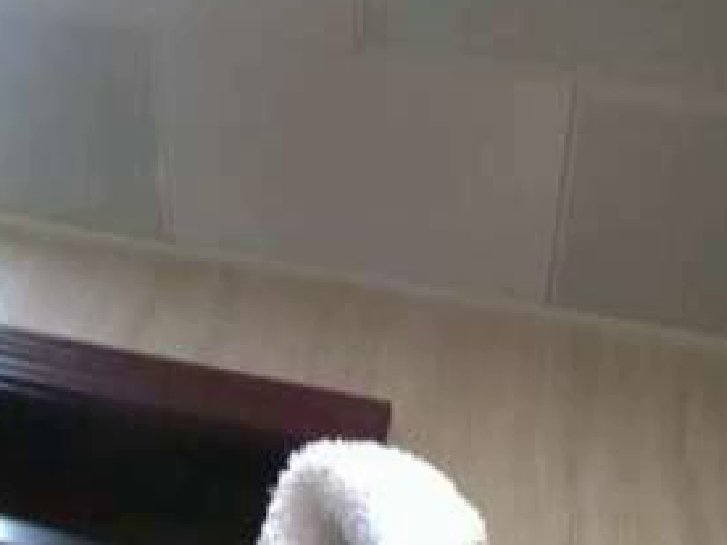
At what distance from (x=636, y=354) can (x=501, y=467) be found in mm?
291

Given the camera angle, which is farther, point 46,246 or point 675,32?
point 46,246

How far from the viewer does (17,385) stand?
1165 millimetres

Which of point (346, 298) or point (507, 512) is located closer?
point (507, 512)

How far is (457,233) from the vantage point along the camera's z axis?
1.278 m

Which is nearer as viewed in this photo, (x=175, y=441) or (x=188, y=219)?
(x=175, y=441)

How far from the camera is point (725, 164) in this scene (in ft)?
3.772

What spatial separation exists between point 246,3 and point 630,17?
0.519m

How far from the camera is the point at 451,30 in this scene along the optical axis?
1157 millimetres

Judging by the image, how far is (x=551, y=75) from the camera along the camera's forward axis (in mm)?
1152

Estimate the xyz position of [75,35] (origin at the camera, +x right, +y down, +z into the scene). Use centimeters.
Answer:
(-42.7, -26.3, 127.8)

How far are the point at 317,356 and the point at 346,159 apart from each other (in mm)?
223

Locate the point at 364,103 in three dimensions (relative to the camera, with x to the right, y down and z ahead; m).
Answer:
(0.002, -0.179, 1.226)

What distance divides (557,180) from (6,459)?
83.4cm

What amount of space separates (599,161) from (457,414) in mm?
330

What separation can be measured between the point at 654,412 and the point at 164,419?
2.220 ft

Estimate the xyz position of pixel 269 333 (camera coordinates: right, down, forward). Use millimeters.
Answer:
(-140, 69, 1280)

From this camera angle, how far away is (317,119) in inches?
49.28

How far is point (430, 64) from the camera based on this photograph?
46.51 inches

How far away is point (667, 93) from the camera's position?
1.128 metres

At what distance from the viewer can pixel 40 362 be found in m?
1.188
